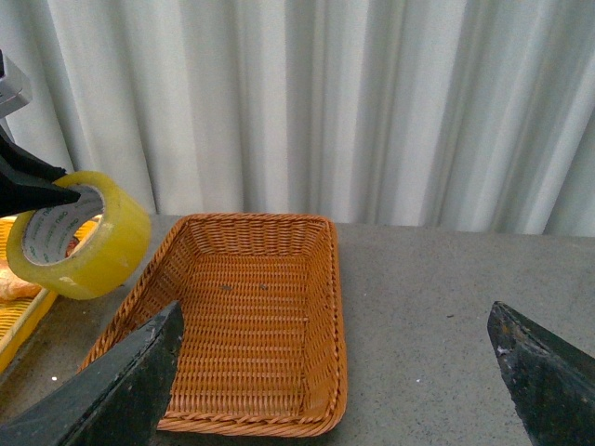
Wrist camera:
Prompt: what is distance of the tape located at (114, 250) to the camera
Report lengths in mm.
Response: 315

Prompt: In this picture, the tape is left of the gripper or right?
Response: left

